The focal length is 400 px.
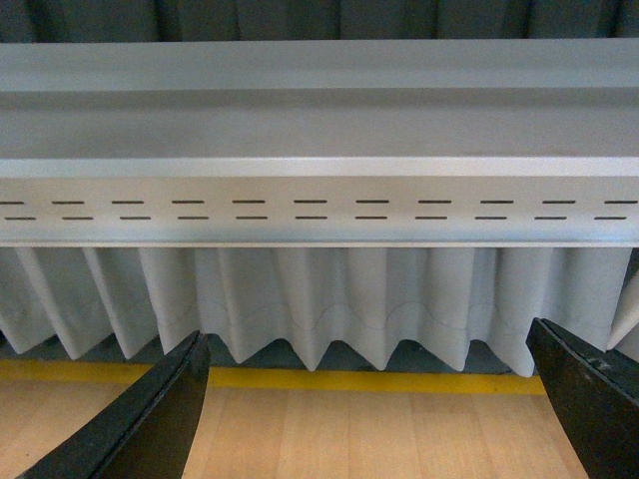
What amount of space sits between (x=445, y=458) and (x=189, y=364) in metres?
0.723

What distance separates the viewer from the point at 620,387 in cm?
7.1

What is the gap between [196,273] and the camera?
2.603 feet

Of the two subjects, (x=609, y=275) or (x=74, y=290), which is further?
(x=74, y=290)

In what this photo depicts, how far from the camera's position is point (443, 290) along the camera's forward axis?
0.733 m

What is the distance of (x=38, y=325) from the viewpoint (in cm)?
79.5

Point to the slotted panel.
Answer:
(319, 210)

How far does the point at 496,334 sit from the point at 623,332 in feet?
0.703

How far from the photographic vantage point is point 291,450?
2.272 feet

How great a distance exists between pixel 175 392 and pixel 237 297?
0.687 metres

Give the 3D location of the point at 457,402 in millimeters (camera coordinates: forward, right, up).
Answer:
(764, 267, -306)

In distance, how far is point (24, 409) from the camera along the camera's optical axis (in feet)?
2.481

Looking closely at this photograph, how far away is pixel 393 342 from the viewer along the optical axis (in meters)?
0.773

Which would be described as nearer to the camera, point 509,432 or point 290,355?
point 509,432

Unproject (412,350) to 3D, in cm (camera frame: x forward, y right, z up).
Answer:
(83.0, 19.4, -22.2)

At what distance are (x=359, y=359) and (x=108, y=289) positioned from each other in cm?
52.2

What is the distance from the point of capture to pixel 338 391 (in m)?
0.791
